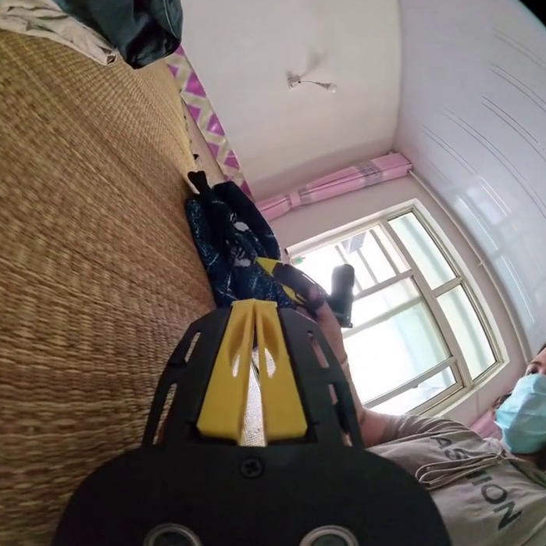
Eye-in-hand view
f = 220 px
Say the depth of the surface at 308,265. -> Estimated at 256 centimetres.
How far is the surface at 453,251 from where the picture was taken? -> I'd estimate 217 centimetres.
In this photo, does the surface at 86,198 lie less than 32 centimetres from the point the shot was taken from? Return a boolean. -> True
